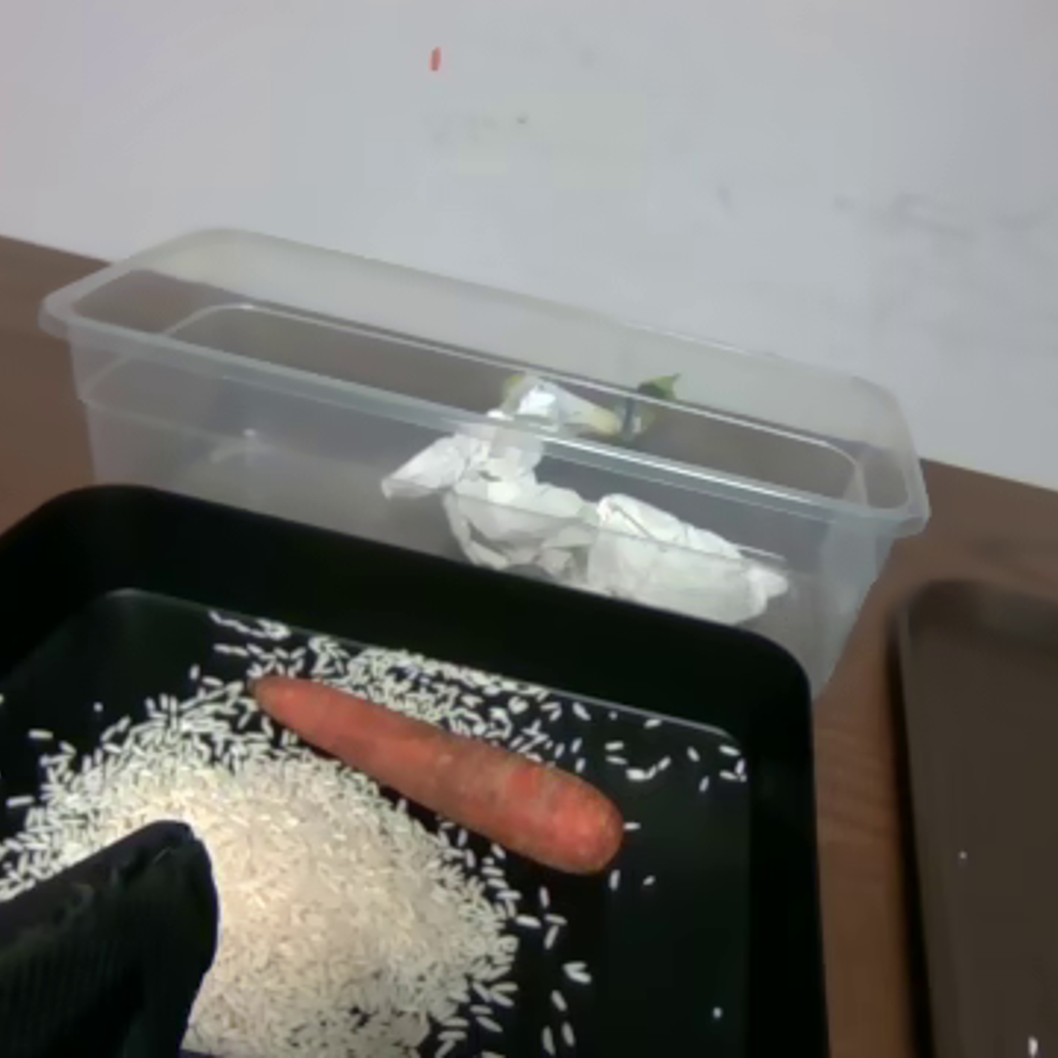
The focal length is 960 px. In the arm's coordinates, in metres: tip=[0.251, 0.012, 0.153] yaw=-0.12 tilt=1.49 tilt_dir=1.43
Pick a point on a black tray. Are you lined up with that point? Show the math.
Black tray: at (63, 627)
Where the gripper would land if lowered straight down: below the picture
Gap right in the picture ≈ -0.174 m
Gap up in the picture ≈ 0.204 m
Picture right, in the arm's axes = (cos(yaw), sin(yaw)) = (cos(-0.12), sin(-0.12)) = (0.993, -0.120)
Picture up, in the arm's axes = (-sin(yaw), cos(yaw)) = (0.120, 0.993)
Move = gap right × picture right + gap up × picture up = -0.174 × (0.993, -0.120) + 0.204 × (0.120, 0.993) = (-0.148, 0.223) m
Goal = tip + move = (0.251, 0.012) + (-0.148, 0.223) = (0.103, 0.235) m
Distance to move = √((-0.148)² + 0.223²) = 0.268 m
Lined up (within 0.02 m)? 0.268 ≥ 0.02, so no
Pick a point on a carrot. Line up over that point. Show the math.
Carrot: at (506, 794)
Where the gripper would land if lowered straight down: below the picture
Gap right in the picture ≈ -0.011 m
Gap up in the picture ≈ 0.138 m
Picture right, in the arm's axes = (cos(yaw), sin(yaw)) = (cos(-0.12), sin(-0.12)) = (0.993, -0.120)
Picture up, in the arm's axes = (-sin(yaw), cos(yaw)) = (0.120, 0.993)
Move = gap right × picture right + gap up × picture up = -0.011 × (0.993, -0.120) + 0.138 × (0.120, 0.993) = (0.006, 0.138) m
Goal = tip + move = (0.251, 0.012) + (0.006, 0.138) = (0.257, 0.150) m
Distance to move = √(0.006² + 0.138²) = 0.138 m
Already lined up (within 0.02 m)? 0.138 ≥ 0.02, so no
